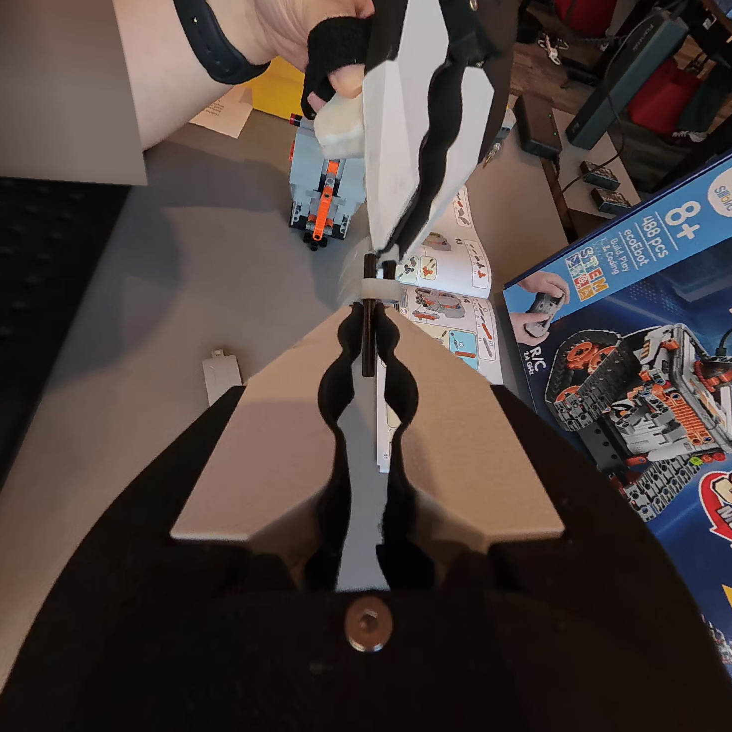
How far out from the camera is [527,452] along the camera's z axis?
0.258 ft

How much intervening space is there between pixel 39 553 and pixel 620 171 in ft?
2.770

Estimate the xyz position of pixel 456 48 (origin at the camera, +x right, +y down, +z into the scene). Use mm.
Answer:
(42, -145, 174)

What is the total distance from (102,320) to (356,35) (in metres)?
0.267

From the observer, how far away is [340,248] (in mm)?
402

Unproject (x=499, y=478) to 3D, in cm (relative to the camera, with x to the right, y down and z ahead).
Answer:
(2.5, 2.0, 7.4)

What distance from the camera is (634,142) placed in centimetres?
237.0

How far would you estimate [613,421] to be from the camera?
0.971ft

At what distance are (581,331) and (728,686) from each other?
1.048 ft

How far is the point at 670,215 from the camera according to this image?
29.6 centimetres

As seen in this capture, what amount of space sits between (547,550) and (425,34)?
17.5 cm

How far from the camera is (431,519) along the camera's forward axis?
0.069 meters

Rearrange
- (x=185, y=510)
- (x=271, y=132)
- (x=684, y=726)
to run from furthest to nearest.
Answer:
1. (x=271, y=132)
2. (x=185, y=510)
3. (x=684, y=726)

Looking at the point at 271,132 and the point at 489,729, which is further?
the point at 271,132

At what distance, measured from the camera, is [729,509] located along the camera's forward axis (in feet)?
0.775

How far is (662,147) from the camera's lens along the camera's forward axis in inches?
96.55

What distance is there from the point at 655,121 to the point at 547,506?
11.072ft

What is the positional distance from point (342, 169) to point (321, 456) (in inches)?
11.78

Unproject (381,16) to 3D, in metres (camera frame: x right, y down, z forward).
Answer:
(0.006, -0.123, 0.135)

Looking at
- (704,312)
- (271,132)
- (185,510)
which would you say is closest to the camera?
(185,510)

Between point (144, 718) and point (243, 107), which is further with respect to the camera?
point (243, 107)

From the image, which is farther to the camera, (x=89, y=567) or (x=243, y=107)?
(x=243, y=107)

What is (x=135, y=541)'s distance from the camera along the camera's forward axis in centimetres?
6.6
